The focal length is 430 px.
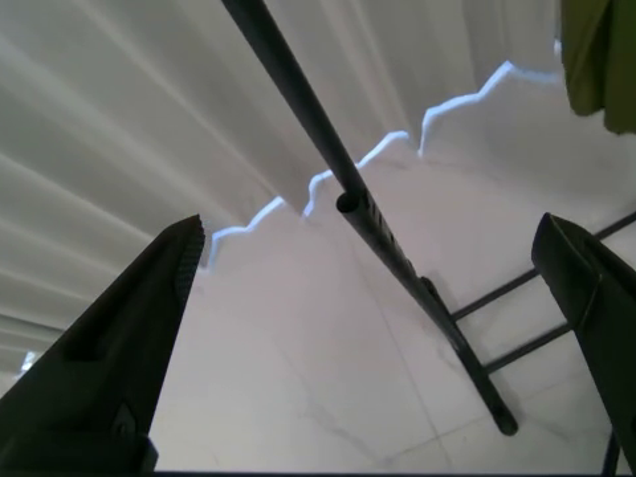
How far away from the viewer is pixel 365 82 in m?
1.140

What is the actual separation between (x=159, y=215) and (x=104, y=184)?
0.191 metres

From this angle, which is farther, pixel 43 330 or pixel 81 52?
pixel 43 330

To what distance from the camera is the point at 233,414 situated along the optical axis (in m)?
1.182

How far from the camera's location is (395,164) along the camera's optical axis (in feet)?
4.301

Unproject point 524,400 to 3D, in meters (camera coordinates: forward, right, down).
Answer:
(0.908, 0.448, 0.353)

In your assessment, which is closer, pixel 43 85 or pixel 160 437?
pixel 43 85

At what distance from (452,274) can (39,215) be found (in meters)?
1.054

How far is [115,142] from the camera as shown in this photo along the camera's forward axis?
1035mm

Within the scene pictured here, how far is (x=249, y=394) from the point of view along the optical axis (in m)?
1.189

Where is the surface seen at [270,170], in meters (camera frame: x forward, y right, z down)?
(1.231, -0.131, -0.194)

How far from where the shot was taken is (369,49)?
1.033 metres

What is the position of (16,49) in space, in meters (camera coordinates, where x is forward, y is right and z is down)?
(0.805, -0.555, -0.349)

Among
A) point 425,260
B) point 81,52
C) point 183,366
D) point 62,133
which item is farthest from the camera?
point 183,366

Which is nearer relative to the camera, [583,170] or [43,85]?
[43,85]

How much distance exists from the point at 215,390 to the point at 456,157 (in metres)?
0.969

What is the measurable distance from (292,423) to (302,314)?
0.288 meters

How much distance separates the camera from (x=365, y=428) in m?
1.023

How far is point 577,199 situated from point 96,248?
4.264 feet

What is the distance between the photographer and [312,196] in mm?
1382

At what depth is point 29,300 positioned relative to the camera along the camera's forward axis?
52.02 inches

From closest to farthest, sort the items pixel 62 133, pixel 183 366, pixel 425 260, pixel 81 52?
pixel 81 52 < pixel 62 133 < pixel 425 260 < pixel 183 366

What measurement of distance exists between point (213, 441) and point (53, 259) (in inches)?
26.80
